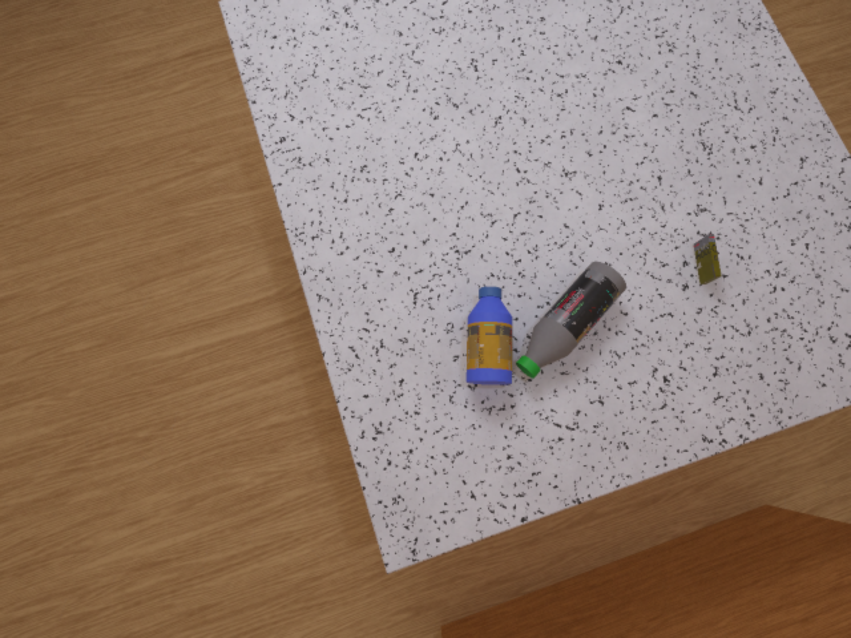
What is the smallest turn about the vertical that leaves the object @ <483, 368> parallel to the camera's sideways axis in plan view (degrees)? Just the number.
88

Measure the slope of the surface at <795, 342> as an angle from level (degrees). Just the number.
0

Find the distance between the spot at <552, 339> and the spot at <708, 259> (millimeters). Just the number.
250

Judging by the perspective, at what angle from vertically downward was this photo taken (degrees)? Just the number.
12

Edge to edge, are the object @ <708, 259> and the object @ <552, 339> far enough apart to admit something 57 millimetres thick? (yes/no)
yes

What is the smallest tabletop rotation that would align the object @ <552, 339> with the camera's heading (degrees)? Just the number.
43

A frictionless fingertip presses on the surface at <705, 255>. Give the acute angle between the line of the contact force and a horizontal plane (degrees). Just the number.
2

